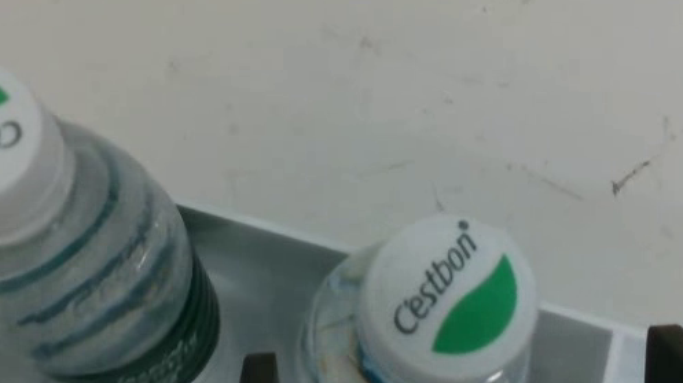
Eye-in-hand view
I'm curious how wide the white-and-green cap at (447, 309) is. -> 0.033 meters
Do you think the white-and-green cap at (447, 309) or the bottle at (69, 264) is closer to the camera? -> the white-and-green cap
